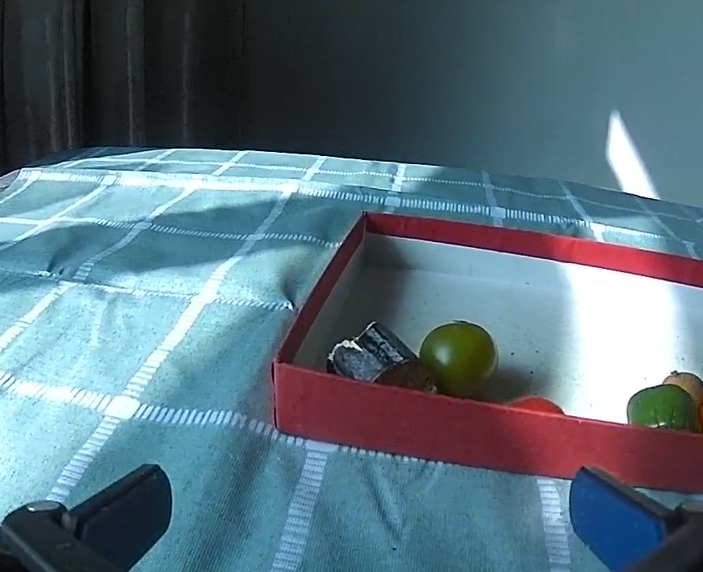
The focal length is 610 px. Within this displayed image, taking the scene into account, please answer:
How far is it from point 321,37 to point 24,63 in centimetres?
63.9

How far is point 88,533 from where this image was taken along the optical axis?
9.4cm

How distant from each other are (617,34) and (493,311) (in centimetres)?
89.9

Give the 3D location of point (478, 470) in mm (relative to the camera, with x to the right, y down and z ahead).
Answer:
(48, 70, 220)

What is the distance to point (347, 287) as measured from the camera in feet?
1.126

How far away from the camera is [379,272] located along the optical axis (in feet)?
1.237

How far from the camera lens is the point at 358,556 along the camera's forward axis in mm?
181

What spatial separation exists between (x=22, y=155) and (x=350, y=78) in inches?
26.64

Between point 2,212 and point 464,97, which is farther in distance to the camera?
point 464,97

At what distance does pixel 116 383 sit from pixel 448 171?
462mm

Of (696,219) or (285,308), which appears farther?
(696,219)

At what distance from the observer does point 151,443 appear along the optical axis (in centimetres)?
22.4

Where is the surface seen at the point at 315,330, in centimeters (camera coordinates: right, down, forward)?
(-1.7, 2.0, 27.8)

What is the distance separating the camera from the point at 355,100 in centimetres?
122.5

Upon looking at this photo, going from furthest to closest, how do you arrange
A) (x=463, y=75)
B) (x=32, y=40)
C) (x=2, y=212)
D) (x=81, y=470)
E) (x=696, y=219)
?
(x=463, y=75)
(x=32, y=40)
(x=696, y=219)
(x=2, y=212)
(x=81, y=470)

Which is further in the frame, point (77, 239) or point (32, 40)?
point (32, 40)

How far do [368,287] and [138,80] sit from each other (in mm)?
809

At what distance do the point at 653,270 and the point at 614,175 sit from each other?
0.801m

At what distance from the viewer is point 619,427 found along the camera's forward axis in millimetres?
196

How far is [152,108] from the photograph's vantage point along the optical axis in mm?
1139

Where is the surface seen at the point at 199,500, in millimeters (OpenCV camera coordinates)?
(-53, 73, 194)

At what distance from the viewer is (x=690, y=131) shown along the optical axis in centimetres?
97.6

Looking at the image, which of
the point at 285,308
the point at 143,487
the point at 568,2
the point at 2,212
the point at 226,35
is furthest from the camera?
the point at 226,35
